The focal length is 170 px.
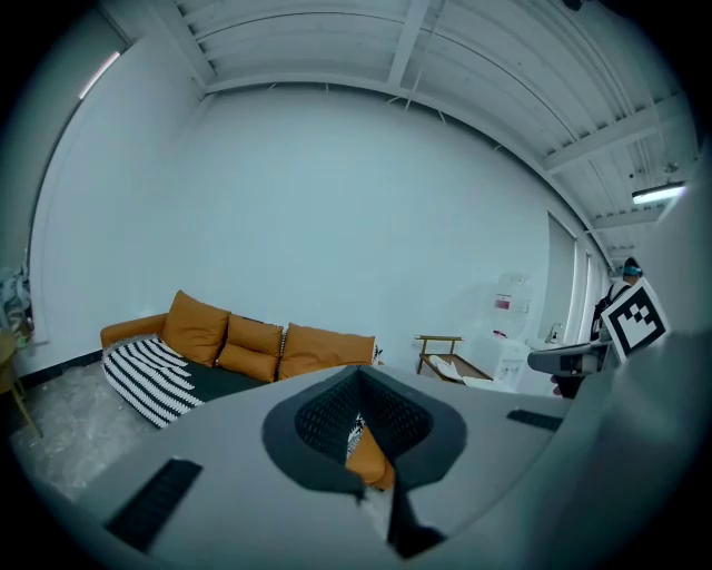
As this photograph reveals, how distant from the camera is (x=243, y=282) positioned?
988 millimetres

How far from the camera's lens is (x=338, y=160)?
1.026m

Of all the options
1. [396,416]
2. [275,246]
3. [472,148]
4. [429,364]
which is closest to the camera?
[396,416]

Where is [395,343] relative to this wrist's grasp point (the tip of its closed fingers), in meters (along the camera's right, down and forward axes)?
(0.262, 0.356, 1.014)

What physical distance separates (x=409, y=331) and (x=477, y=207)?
1.151m

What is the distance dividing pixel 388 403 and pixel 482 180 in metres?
1.816

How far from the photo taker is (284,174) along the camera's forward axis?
0.989 m

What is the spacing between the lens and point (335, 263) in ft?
3.467

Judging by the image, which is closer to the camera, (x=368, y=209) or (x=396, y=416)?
(x=396, y=416)

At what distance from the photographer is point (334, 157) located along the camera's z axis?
1.022m

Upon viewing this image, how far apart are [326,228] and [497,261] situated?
1.404m

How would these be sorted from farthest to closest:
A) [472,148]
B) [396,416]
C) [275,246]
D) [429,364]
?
[472,148], [275,246], [429,364], [396,416]

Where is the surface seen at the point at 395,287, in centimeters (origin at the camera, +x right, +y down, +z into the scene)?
(25.8, 2.0, 110.5)

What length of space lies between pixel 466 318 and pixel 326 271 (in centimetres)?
111.1

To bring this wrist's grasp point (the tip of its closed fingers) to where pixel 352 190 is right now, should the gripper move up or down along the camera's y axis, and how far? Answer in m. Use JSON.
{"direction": "up", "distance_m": 0.686}

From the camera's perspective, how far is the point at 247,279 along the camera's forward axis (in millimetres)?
992

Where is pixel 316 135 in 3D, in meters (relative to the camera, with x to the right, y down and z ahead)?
(-0.301, -1.121, 0.997)

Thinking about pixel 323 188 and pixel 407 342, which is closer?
pixel 323 188

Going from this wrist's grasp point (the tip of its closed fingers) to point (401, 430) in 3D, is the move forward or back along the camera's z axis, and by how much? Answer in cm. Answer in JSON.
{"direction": "back", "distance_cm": 4.3}

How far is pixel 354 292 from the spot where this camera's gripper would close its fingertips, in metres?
0.968

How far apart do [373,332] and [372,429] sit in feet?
3.425

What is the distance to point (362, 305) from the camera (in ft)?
3.567

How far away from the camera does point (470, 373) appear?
0.796 m

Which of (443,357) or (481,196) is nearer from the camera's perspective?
(443,357)

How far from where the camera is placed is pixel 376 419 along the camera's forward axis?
0.284ft

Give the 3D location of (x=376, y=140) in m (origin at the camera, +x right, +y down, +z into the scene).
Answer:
(0.150, -1.098, 1.048)

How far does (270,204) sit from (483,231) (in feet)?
5.311
